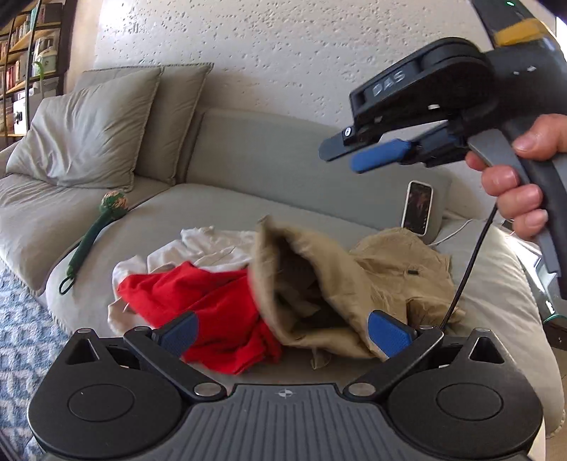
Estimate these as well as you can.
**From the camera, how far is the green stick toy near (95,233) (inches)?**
About 18.8 inches.

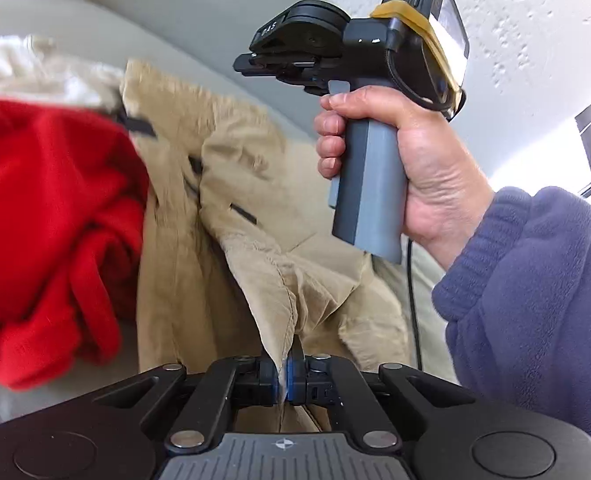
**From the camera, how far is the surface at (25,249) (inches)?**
About 3.2 inches.

